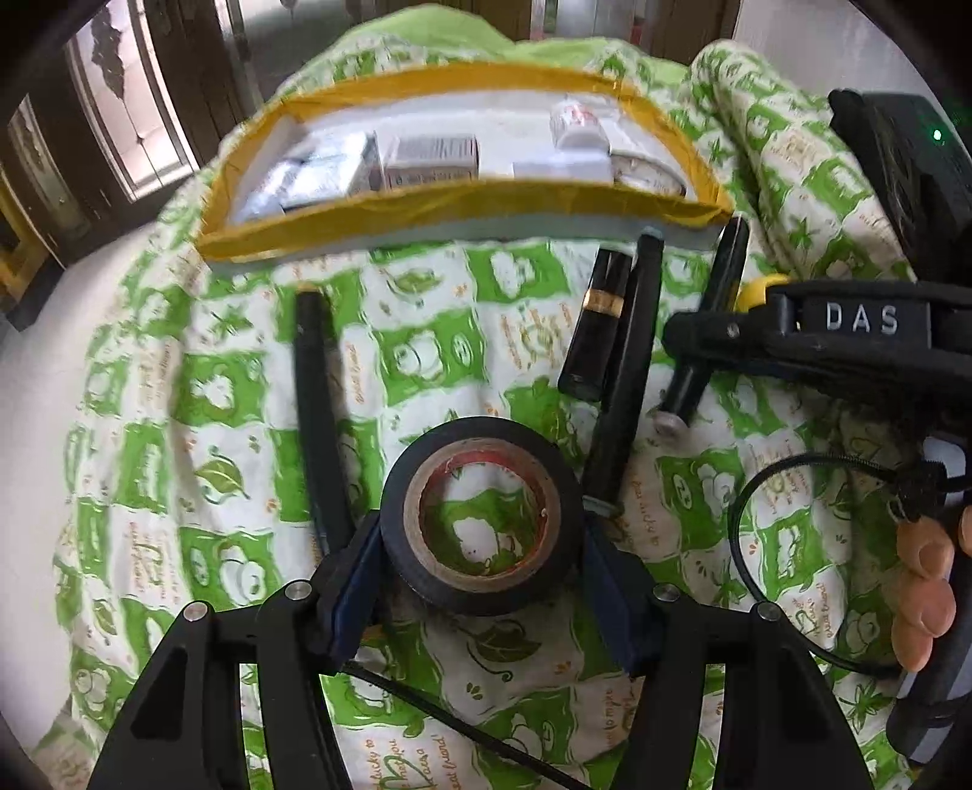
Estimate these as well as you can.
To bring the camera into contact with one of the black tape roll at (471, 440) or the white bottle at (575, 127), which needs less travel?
the black tape roll
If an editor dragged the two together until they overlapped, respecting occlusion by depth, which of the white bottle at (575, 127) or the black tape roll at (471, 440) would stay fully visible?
the black tape roll
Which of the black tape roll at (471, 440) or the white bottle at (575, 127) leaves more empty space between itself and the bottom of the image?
the white bottle
